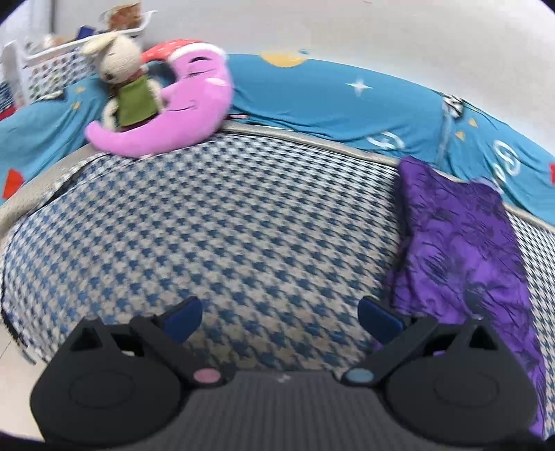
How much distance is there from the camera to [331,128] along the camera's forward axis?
19.81 inches

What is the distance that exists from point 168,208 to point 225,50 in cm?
52.3

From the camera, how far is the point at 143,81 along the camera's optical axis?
1.345ft

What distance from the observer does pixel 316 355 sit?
7.91 inches

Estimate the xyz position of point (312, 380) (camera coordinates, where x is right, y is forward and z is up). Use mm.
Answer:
(7, 60, -37)

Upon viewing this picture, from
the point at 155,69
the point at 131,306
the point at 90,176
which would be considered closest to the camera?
the point at 131,306

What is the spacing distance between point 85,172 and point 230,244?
1.032ft

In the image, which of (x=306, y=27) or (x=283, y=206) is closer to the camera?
(x=283, y=206)

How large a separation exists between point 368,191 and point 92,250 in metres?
0.397

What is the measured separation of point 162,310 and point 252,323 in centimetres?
8.6

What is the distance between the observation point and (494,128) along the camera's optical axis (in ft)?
1.264

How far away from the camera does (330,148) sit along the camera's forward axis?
0.492 metres

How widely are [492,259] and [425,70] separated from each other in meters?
0.462

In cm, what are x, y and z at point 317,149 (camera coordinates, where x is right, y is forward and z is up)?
(6.7, 48.8, 17.7)

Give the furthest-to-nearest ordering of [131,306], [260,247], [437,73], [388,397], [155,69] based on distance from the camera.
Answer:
[155,69] > [437,73] > [260,247] > [131,306] > [388,397]

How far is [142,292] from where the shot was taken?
0.225 m

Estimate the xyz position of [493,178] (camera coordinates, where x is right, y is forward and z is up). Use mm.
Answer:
(462, 421, 136)

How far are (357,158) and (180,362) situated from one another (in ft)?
1.625

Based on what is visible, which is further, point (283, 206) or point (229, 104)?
point (229, 104)

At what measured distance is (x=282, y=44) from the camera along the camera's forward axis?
0.511m

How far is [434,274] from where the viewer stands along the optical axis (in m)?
0.226

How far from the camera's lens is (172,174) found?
38.0 cm

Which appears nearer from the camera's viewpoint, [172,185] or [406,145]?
[172,185]
